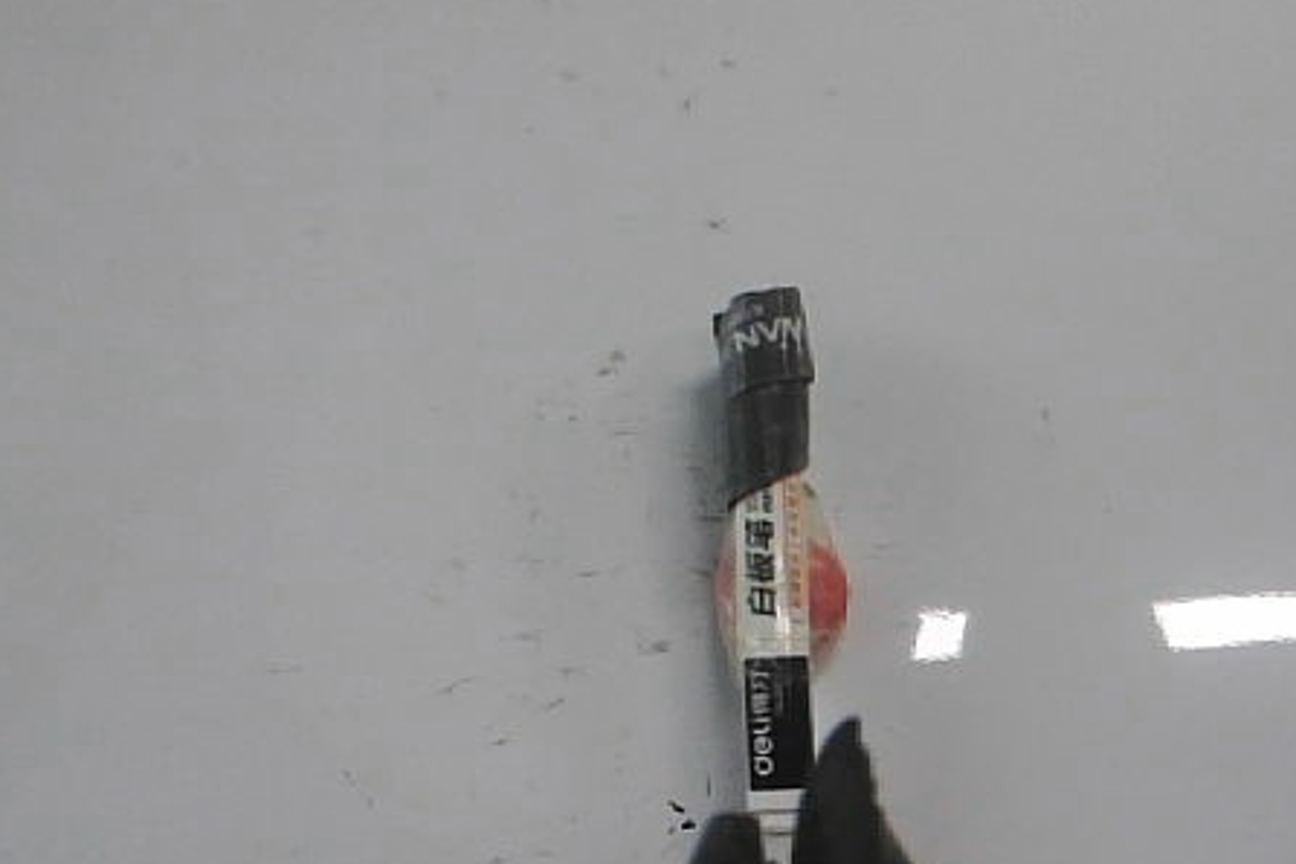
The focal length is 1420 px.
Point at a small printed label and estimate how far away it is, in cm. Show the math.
Pixel: (778, 697)
Endpoints: (774, 656), (782, 789)
Apparent size = sqrt((782 - 774)**2 + (789 - 656)**2) = 133 px
Real size ~ 3.0 cm
Depth = focal length * real size / apparent size = 1420 * 3.0 / 133 = 32.0 cm
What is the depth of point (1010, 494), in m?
0.332
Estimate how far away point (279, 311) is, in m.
0.341
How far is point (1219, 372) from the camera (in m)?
0.334
